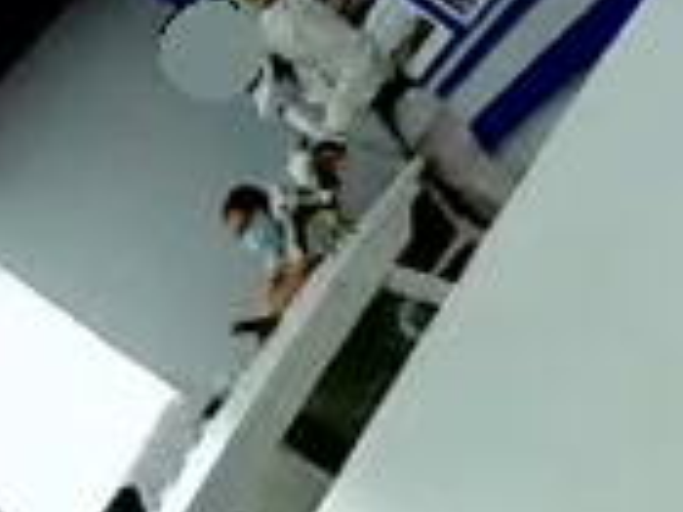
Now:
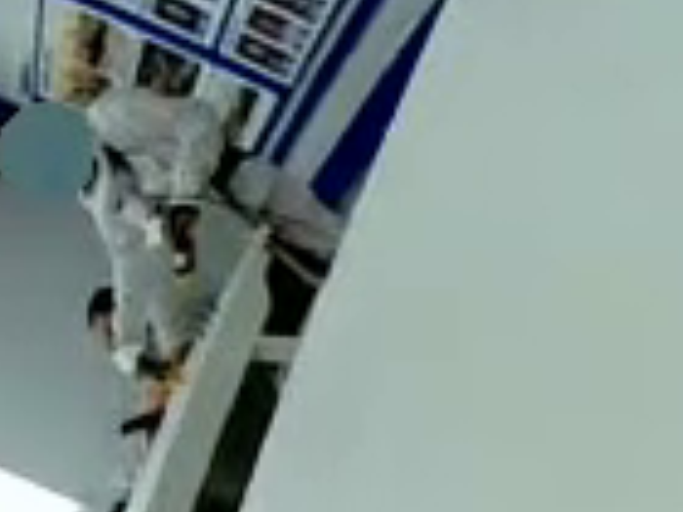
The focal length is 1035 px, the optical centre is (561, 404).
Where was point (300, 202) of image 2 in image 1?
[458, 141]
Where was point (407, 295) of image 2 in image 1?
[590, 269]
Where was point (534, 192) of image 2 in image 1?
out of view
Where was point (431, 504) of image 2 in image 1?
[598, 493]
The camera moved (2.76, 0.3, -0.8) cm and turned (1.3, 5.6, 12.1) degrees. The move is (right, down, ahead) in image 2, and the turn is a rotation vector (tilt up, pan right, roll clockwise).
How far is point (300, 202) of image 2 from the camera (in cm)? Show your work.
In image 1: (458, 141)
Lens distortion: too large to triangulate
Depth by eye ≈ 229.3 cm
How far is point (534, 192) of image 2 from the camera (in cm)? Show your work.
In image 1: out of view, so can't triangulate
Depth by eye ≈ 36.1 cm
